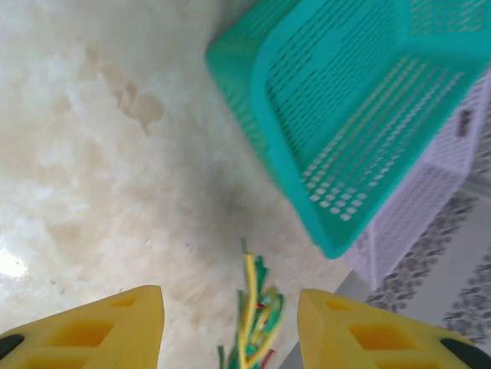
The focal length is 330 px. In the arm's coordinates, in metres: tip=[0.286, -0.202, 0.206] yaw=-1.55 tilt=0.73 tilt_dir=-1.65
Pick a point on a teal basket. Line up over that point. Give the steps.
Teal basket: at (341, 75)
Going straight down, the gripper lands at: (42, 126)
Error right in the picture ~ 0.329 m
Error up in the picture ~ -0.010 m (measured in the arm's xy plane; from this camera angle, the point appears above the landing spot)
Picture right, in the arm's axes = (cos(yaw), sin(yaw)) = (cos(-1.55), sin(-1.55)) = (0.021, -1.000)
Picture up, in the arm's axes = (-sin(yaw), cos(yaw)) = (1.000, 0.021)
Move = error right * picture right + error up * picture up = 0.329 * (0.021, -1.000) + (-0.010) * (1.000, 0.021) = (-0.003, -0.329) m
Goal = tip + move = (0.286, -0.202) + (-0.003, -0.329) = (0.283, -0.531) m
Distance to move = sqrt((-0.003)**2 + (-0.329)**2) = 0.329 m
Lined up before moving (within 0.02 m)? 0.329 >= 0.02, so no
